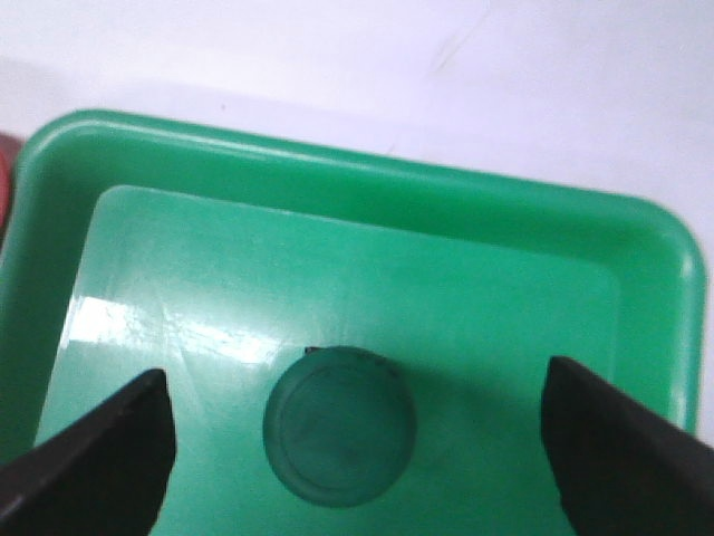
* **3D distance between the spot at <305, 88> and the round green cap at <340, 427>:** 15.1 centimetres
* **3D distance between the spot at <179, 361> and the spot at <204, 118>:** 10.0 centimetres
* **3D distance between the spot at <117, 45> and the spot at <157, 352>:** 13.1 centimetres
* **3D distance between the spot at <367, 89> and the spot at <231, 357>:** 12.6 centimetres
* **the spot at <231, 357> camera range:** 21.6 centimetres
* **the spot at <305, 88> observed depth:** 23.7 centimetres
* **estimated depth of the round green cap at <340, 427>:** 14.1 centimetres
* **camera depth of the spot at <117, 45>:** 23.7 centimetres
